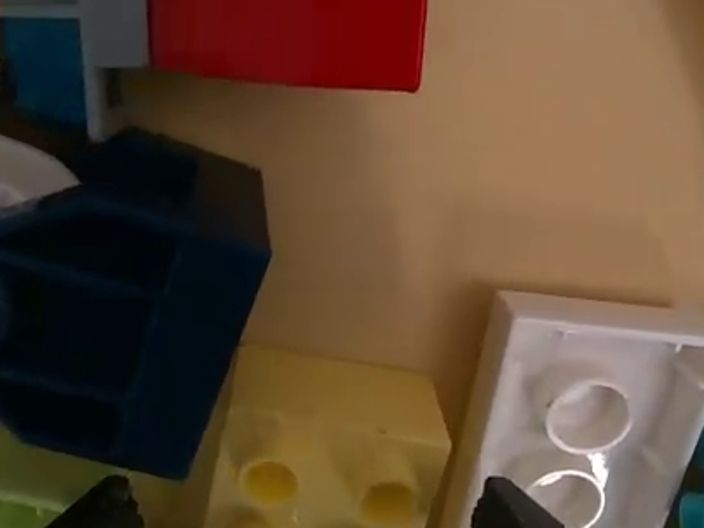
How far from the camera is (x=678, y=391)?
10.8 cm

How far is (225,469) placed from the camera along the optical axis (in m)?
0.096

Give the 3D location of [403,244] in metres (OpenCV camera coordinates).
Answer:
(0.008, -0.003, 0.106)

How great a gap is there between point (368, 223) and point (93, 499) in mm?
54

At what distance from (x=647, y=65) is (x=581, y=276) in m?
0.032

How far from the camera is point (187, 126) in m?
0.097

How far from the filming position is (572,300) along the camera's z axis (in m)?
0.109

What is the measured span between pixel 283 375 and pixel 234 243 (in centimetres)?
3.9

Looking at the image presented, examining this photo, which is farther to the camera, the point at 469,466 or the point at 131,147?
the point at 469,466

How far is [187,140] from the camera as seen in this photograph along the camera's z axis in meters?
0.098

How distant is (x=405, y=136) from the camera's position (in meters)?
0.099

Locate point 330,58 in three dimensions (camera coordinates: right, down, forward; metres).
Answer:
(-0.002, -0.021, 0.071)

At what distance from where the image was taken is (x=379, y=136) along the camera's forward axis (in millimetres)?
99

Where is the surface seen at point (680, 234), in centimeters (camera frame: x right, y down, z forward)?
(5.0, -0.4, 10.7)

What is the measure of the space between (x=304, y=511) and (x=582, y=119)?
7.0 centimetres

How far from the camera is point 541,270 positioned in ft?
0.356

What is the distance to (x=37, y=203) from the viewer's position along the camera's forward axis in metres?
0.068

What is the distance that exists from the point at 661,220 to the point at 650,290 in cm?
1.2

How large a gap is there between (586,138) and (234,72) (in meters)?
0.054
